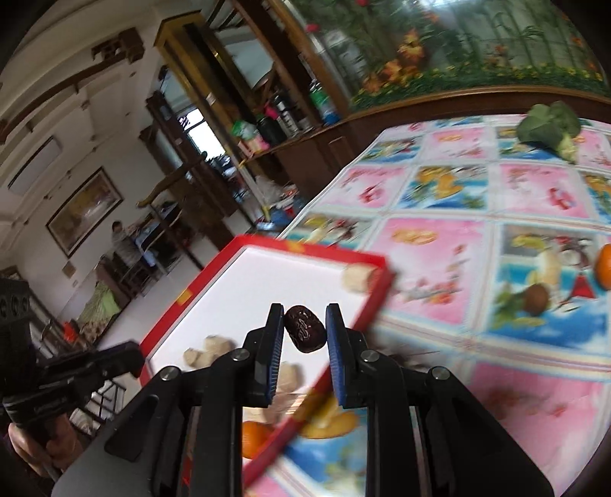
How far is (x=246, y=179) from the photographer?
2.073 m

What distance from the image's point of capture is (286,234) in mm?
369

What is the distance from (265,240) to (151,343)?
24.0cm

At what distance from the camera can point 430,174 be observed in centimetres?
31.4

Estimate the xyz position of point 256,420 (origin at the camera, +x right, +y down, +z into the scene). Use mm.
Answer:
(-34, 124, 140)

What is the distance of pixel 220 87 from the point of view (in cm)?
165.4

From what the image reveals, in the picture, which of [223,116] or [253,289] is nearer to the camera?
[253,289]

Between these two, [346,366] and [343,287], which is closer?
[346,366]

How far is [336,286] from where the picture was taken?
9.27 inches

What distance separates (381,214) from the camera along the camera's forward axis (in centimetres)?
30.2

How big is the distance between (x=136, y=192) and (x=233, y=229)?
2739 mm

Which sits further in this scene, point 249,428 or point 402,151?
point 402,151

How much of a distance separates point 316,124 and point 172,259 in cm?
342.9

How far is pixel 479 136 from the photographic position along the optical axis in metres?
0.315

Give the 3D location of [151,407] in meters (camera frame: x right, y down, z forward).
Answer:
(-0.049, 0.050, 0.052)

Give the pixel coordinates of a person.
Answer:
(122, 244)

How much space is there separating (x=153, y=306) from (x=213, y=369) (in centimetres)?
323.3

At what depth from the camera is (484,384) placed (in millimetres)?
99
